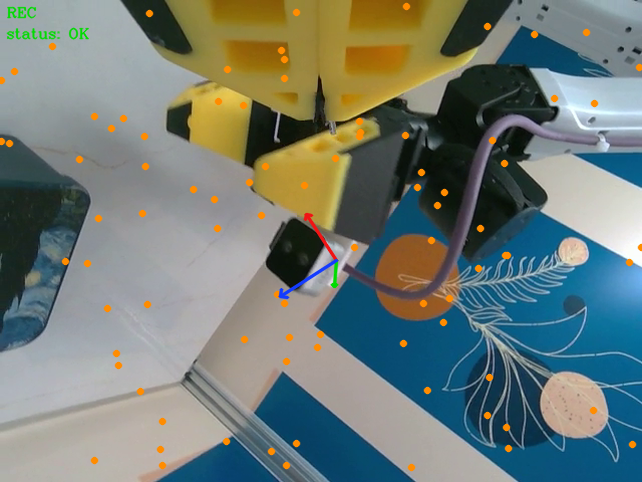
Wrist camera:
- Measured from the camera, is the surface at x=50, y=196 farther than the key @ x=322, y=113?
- yes
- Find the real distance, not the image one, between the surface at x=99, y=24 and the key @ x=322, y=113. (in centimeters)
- distance from the surface at x=99, y=24 to the key @ x=322, y=113 is roughly 27.0 cm
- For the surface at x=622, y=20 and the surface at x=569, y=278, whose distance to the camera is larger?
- Looking at the surface at x=622, y=20 and the surface at x=569, y=278, the one further back is the surface at x=569, y=278.
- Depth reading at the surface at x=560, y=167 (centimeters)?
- Relative to the camera, the surface at x=560, y=167 sits at a depth of 71.5 cm.
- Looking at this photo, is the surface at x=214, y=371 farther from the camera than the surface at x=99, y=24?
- yes
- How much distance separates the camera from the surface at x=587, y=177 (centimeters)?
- The distance from the camera to the surface at x=587, y=177 comes out to 70.1 cm.
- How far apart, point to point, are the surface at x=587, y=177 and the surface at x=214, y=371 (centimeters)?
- As the crow flies, the surface at x=587, y=177 to the surface at x=214, y=371 is 79.8 cm.
